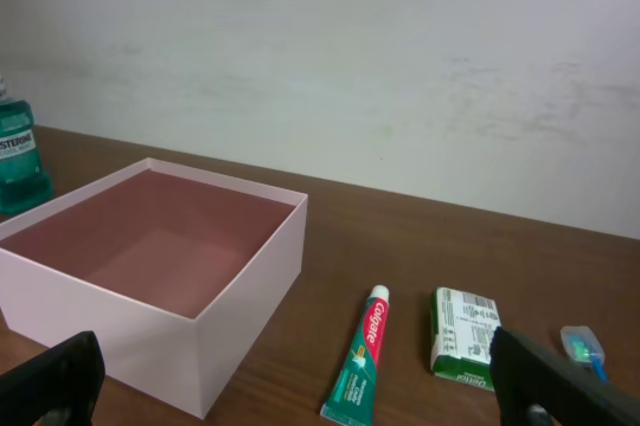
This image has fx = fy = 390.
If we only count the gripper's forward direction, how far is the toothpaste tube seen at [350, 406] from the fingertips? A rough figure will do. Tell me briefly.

I'd say 113 mm.

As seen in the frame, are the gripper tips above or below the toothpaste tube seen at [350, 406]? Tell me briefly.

The gripper tips appear above the toothpaste tube seen at [350, 406] in the frame.

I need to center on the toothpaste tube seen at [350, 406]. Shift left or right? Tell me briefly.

The answer is right.

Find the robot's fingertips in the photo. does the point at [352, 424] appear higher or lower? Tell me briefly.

The point at [352, 424] is lower in the photo.

